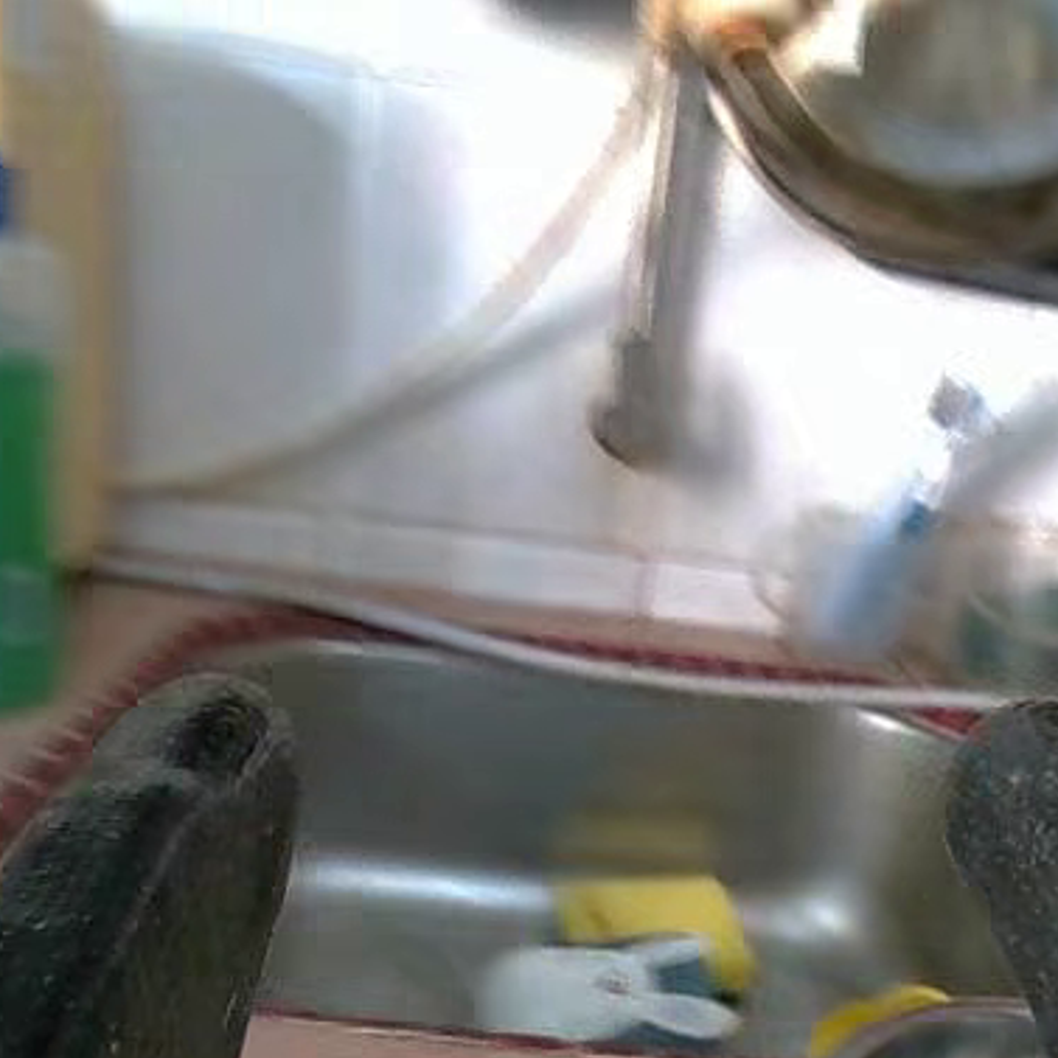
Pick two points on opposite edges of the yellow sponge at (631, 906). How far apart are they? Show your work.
True size ≈ 10.2 cm
Opposite edges: (564, 885), (746, 943)
Apparent size = √((746 − 564)² + (943 − 885)²) = 191 px
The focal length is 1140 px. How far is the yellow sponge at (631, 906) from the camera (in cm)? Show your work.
Distance = focal length × true size ÷ apparent size = 1140 × 10.2 ÷ 191 = 60.9 cm
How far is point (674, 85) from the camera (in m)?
0.569
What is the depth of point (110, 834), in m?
0.071
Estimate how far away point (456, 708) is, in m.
0.602
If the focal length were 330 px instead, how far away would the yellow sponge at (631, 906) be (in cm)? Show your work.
Distance = focal length × true size ÷ apparent size = 330 × 10.2 ÷ 191 = 17.6 cm
